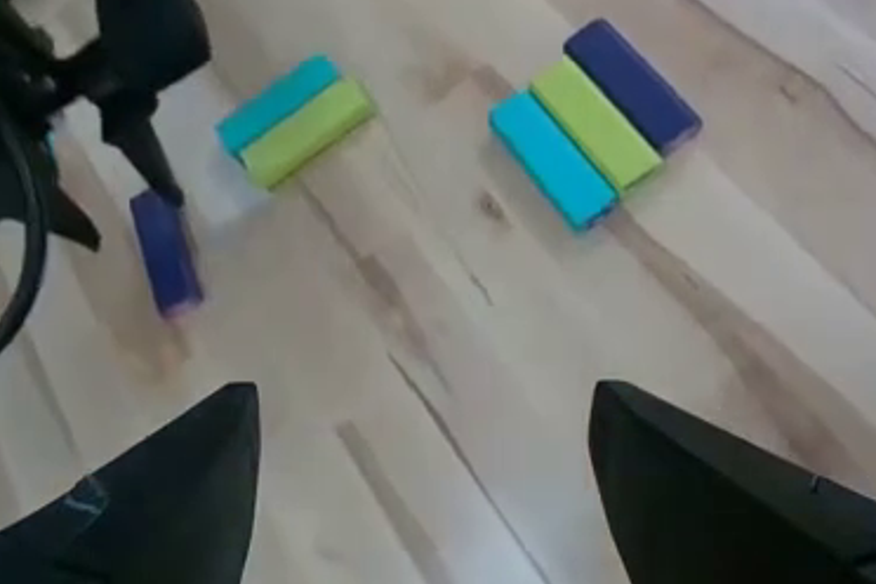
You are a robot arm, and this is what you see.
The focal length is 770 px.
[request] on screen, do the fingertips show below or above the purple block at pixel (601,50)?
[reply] Below
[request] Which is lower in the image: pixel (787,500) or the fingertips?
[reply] Pixel (787,500)
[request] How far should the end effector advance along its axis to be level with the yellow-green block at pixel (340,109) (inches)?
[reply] About 12.8 inches
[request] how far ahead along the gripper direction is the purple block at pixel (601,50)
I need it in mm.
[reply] About 293 millimetres
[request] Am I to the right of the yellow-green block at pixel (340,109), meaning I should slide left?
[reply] Yes
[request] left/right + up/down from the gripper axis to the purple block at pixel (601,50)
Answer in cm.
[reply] Right by 10.1 centimetres, then up by 3.6 centimetres
